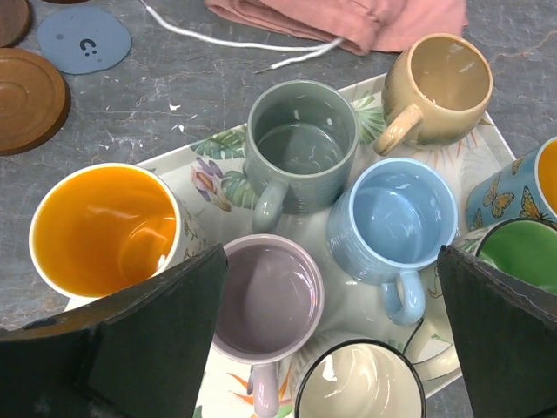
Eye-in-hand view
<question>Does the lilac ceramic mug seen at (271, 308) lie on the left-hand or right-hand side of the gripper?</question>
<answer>left</answer>
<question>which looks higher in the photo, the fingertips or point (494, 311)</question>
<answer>the fingertips</answer>
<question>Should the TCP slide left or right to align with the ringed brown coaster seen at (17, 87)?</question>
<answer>left</answer>
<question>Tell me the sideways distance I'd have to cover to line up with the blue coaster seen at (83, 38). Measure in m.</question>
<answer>left 0.261</answer>
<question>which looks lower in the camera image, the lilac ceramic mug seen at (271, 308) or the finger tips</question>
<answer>the lilac ceramic mug seen at (271, 308)</answer>
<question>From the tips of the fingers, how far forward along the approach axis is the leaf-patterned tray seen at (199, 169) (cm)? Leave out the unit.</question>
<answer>18.4</answer>
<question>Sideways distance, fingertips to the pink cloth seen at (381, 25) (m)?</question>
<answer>right 0.052</answer>
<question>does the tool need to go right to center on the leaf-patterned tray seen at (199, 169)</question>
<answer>no</answer>
